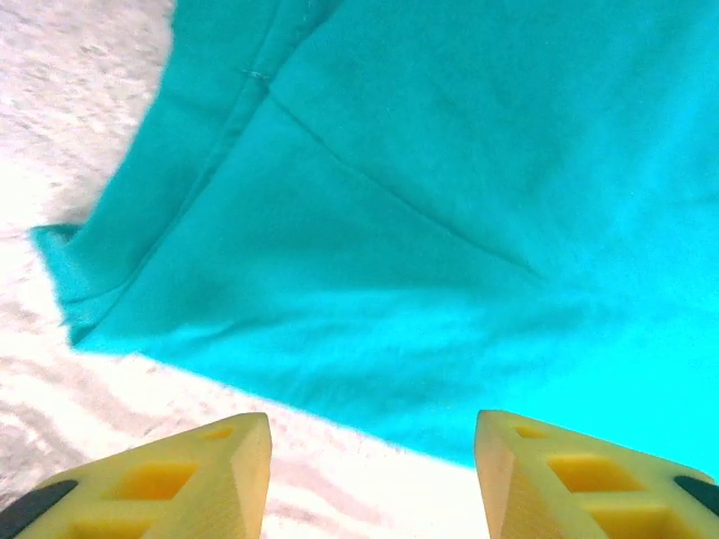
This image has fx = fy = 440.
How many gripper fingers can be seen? Two
Guess how far the surface at 82,181 is from the lens. 10.2 centimeters.
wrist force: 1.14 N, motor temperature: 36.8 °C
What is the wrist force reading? The wrist force reads 1.14 N.
Q: distance between the point seen at 449,202 and the surface at 25,378? 13.1 centimeters or so.
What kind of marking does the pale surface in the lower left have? Wavy brownish streaks
Report the point-to-point distance between the surface at 53,347 and the surface at 224,469. About 8.7 centimeters apart.
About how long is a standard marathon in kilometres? About 42 kilometres
Camera-wise, the surface at 187,373 or the point seen at 449,202, which is closer? The point seen at 449,202 is closest.
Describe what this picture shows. A teal piece of fabric with a stitched edge lies on a pale, patterned surface, with two yellow gripper fingers at the bottom of the view.
